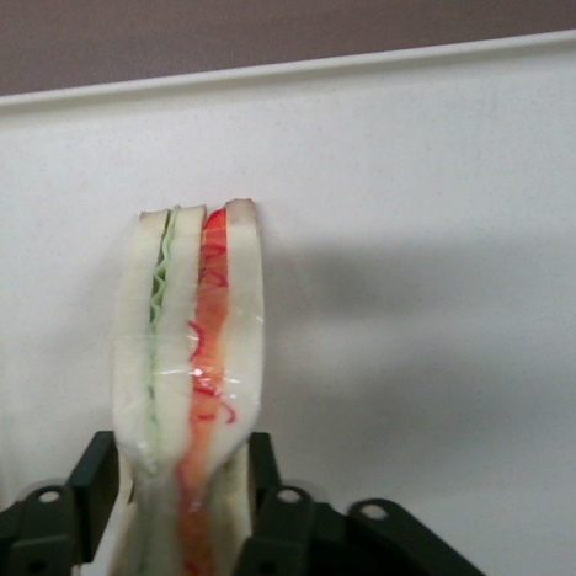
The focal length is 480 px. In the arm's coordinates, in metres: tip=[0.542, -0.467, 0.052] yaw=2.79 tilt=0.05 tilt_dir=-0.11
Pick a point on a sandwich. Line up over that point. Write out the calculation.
Sandwich: at (192, 332)
Where the gripper would land: (184, 454)
Gap right in the picture ≈ 0.004 m
Gap up in the picture ≈ 0.043 m
Picture right, in the arm's axes = (cos(yaw), sin(yaw)) = (cos(2.79), sin(2.79)) = (-0.939, 0.344)
Picture up, in the arm's axes = (-sin(yaw), cos(yaw)) = (-0.344, -0.939)
Move = gap right × picture right + gap up × picture up = 0.004 × (-0.939, 0.344) + 0.043 × (-0.344, -0.939) = (-0.019, -0.039) m
Goal = tip + move = (0.542, -0.467) + (-0.019, -0.039) = (0.523, -0.506) m
Length of the move = √((-0.019)² + (-0.039)²) = 0.043 m
Already lined up (within 0.02 m)? 0.043 ≥ 0.02, so no
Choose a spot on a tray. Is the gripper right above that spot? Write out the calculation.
Tray: at (414, 246)
Where the gripper would land: (184, 454)
Gap right in the picture ≈ 0.090 m
Gap up in the picture ≈ 0.067 m
Picture right, in the arm's axes = (cos(yaw), sin(yaw)) = (cos(2.79), sin(2.79)) = (-0.939, 0.344)
Picture up, in the arm's axes = (-sin(yaw), cos(yaw)) = (-0.344, -0.939)
Move = gap right × picture right + gap up × picture up = 0.090 × (-0.939, 0.344) + 0.067 × (-0.344, -0.939) = (-0.108, -0.032) m
Goal = tip + move = (0.542, -0.467) + (-0.108, -0.032) = (0.434, -0.499) m
Length of the move = √((-0.108)² + (-0.032)²) = 0.113 m
Lined up (within 0.02 m)? 0.113 ≥ 0.02, so no
